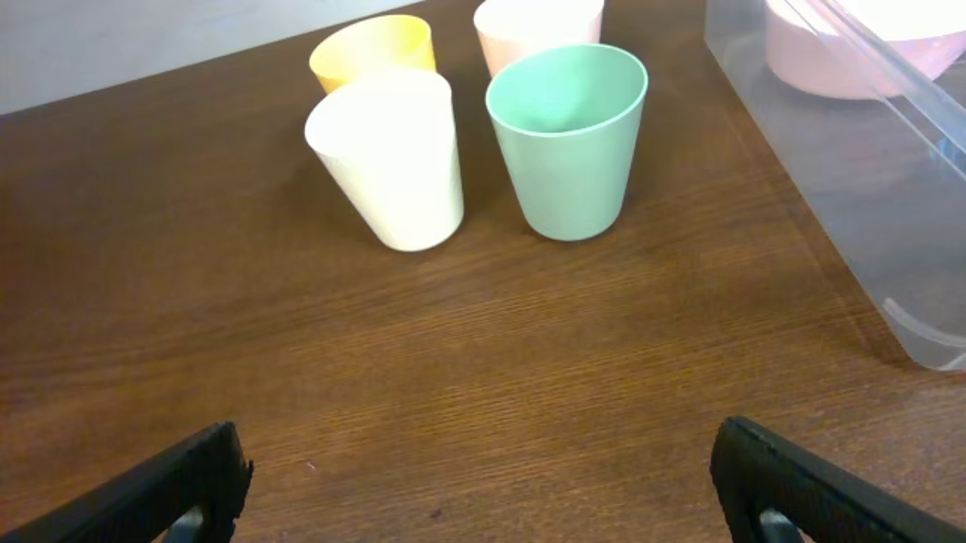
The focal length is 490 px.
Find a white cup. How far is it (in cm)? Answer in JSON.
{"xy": [381, 128], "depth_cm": 28.1}
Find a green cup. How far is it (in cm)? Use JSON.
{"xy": [565, 97], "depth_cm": 27.2}
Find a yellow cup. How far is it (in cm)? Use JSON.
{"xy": [387, 39], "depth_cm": 32.7}
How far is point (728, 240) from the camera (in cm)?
26.3
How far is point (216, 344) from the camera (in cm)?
28.5
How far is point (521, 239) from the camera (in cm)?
29.2
